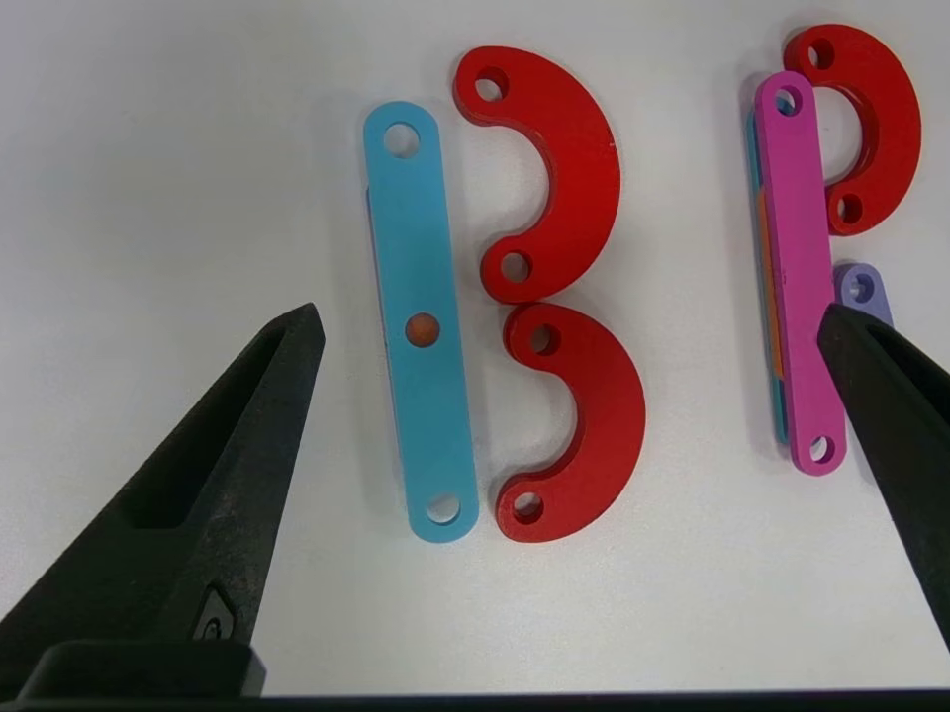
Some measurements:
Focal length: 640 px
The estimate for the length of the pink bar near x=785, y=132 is 13.0 centimeters.
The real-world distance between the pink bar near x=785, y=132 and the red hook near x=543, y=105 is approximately 7.8 centimeters.
